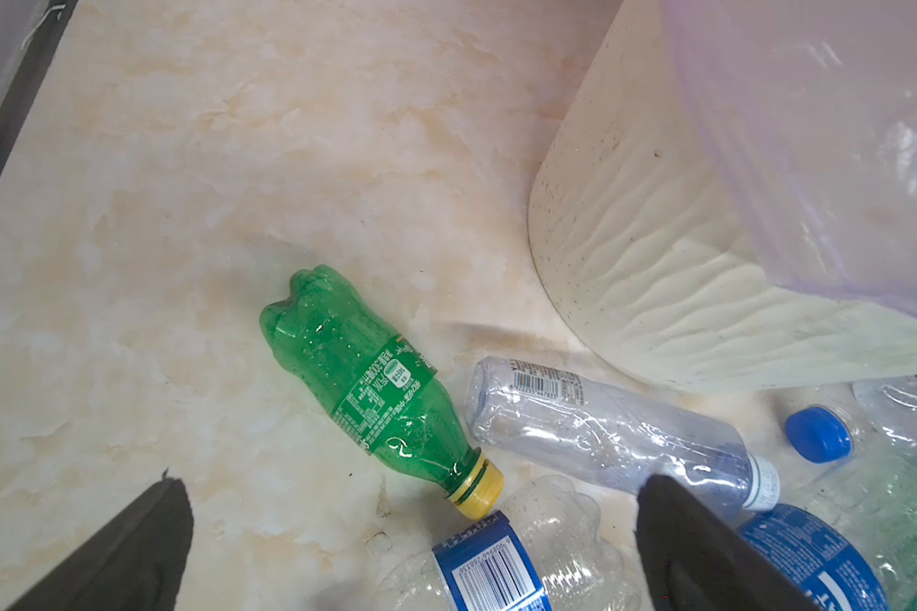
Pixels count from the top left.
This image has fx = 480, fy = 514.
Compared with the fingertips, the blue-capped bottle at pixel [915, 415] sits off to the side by 31.6 centimeters right.
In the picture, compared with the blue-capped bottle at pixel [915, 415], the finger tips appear lower.
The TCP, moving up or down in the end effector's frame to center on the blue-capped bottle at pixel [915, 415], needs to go 13.7 centimeters down.
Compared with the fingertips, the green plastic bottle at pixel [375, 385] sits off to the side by 1.6 centimeters left.
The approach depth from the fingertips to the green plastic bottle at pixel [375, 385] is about 13.6 centimeters.
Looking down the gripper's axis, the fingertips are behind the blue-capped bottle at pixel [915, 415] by 15.2 centimeters.
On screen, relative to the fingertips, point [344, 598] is lower.
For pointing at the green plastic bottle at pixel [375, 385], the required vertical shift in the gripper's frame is down.
